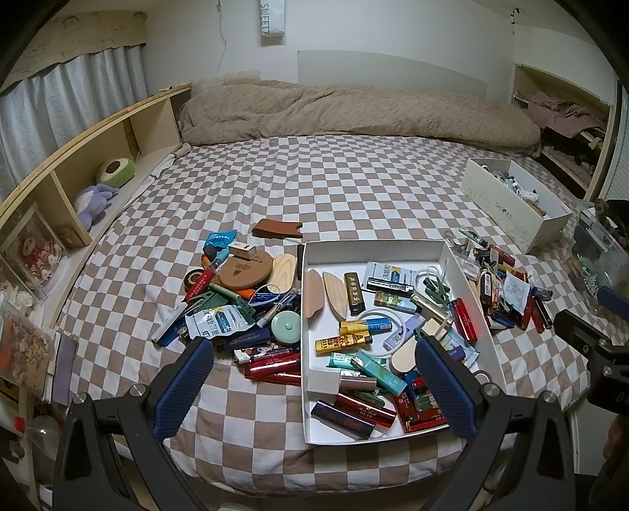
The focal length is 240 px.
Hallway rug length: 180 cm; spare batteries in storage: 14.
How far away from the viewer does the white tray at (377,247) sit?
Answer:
0.397 metres.
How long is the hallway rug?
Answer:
The hallway rug is 180 cm long.
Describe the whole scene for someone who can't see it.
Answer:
A bed with a brown-and-white checkered cover has many small items piled on it, some loose and some in boxes. Wooden shelving runs along the left side, with a light curtain behind it, and there is another shelf at the far right. Dark gripper fingers reach in from the bottom and the right edge.
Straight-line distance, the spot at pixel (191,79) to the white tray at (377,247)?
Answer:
1.200 metres.
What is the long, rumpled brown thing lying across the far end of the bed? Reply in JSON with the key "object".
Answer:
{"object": "blanket"}
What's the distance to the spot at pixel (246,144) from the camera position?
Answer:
0.785 metres.
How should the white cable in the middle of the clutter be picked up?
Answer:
Gently, without snagging nearby items.
